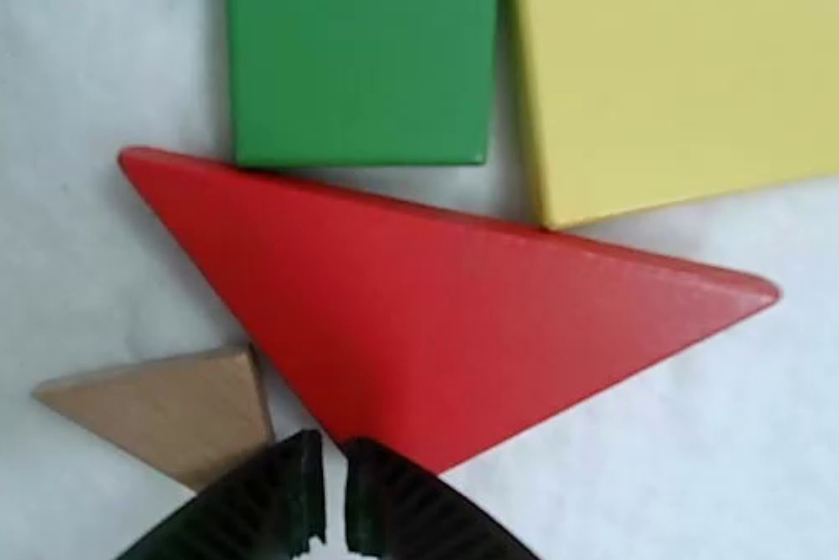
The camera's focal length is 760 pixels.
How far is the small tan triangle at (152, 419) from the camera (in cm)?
12.8
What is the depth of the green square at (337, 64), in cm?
9.4
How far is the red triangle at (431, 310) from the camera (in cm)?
11.5
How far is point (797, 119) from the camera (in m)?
0.096
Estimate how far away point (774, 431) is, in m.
0.124
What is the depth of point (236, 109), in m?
0.098
